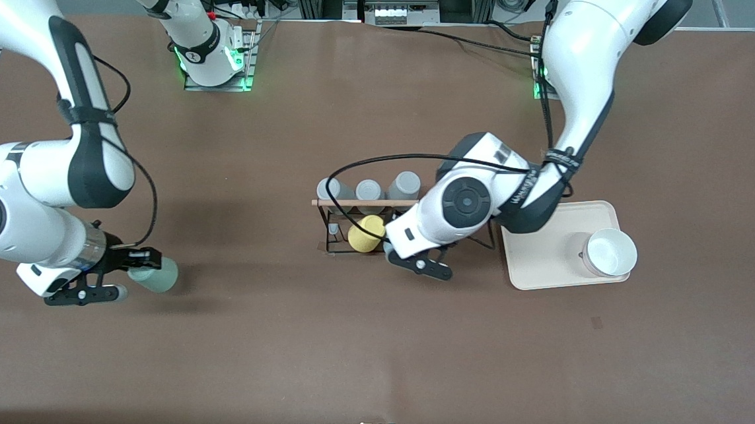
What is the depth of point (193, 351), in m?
1.027
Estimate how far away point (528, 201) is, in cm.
62.9
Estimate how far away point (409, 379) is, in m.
1.006
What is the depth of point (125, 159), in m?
0.643
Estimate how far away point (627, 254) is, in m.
1.070
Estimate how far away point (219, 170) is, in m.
1.184
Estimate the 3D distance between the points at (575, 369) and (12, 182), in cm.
110.6
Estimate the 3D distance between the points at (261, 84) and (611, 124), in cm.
102.3
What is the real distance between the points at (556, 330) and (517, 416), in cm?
22.3
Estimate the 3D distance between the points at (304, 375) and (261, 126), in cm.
70.1
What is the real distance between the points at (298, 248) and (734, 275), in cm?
110.5
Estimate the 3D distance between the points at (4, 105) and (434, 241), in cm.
137.2
